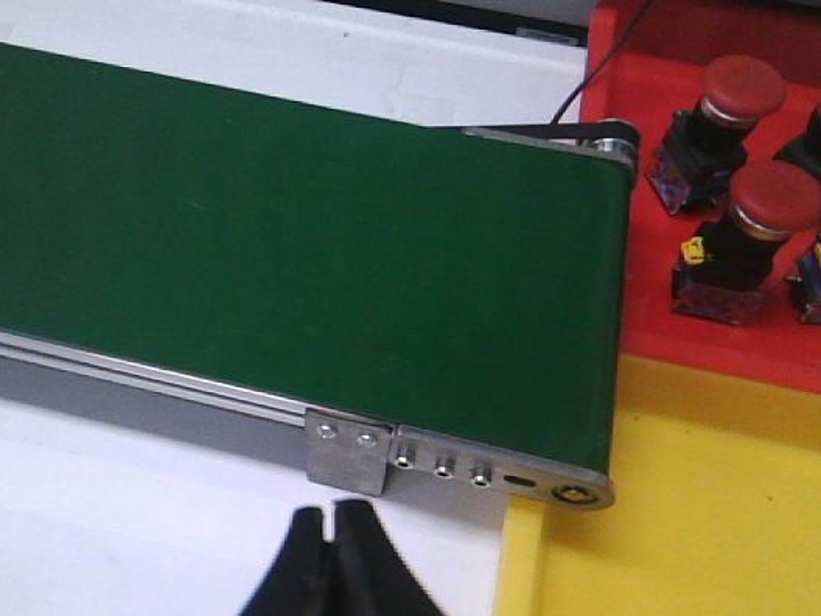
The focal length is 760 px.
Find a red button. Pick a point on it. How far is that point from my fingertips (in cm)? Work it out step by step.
Where the fingertips would meet: at (345, 565), depth ~ 11.7 cm
Red button: at (744, 86), depth ~ 35.8 cm
Ahead = object depth - fingertip depth = 35.8 - 11.7 = 24.1 cm
Right of the fingertips ~ 19.1 cm
Down from the fingertips ~ -15.6 cm
Straight-line distance = sqrt(ahead**2 + right**2 + down**2) = sqrt(24.1**2 + 19.1**2 + (-15.6)**2) = 34.5 cm
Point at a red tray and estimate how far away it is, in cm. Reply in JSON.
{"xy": [650, 81], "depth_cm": 46.9}
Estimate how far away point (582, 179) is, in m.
0.337
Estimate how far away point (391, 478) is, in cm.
34.3
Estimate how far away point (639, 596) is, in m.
0.316
